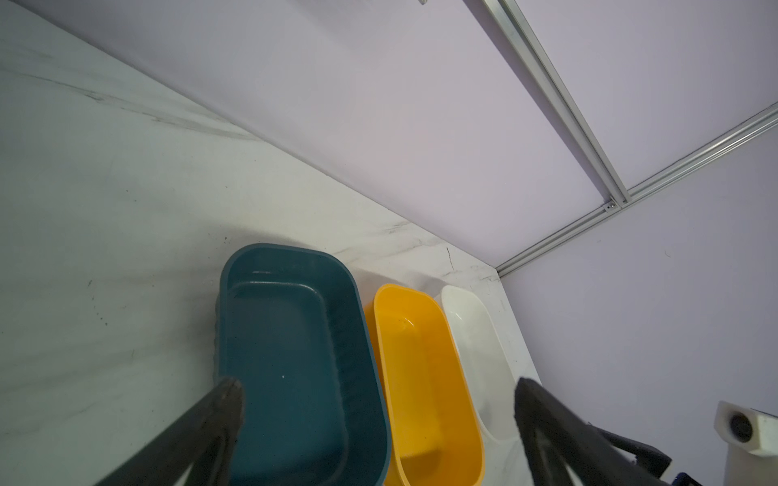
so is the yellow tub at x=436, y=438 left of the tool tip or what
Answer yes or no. No.
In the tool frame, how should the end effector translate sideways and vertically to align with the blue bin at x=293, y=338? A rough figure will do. Left by 11 cm, down by 17 cm.
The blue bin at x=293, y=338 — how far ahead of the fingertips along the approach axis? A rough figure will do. 19 cm.
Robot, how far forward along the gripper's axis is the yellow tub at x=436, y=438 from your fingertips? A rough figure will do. 18 cm.
